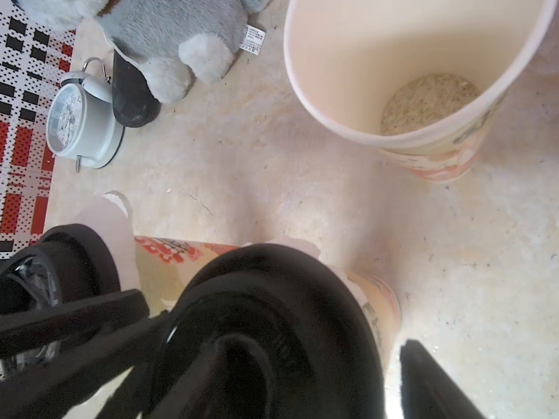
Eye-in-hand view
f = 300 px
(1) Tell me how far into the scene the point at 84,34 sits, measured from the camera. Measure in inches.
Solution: 23.0in
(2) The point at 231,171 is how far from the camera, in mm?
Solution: 359mm
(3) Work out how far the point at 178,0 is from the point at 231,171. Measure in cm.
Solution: 16.7cm
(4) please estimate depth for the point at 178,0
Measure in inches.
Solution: 11.9in
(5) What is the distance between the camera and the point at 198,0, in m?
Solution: 0.307m
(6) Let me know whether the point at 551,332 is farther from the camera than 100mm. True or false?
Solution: true
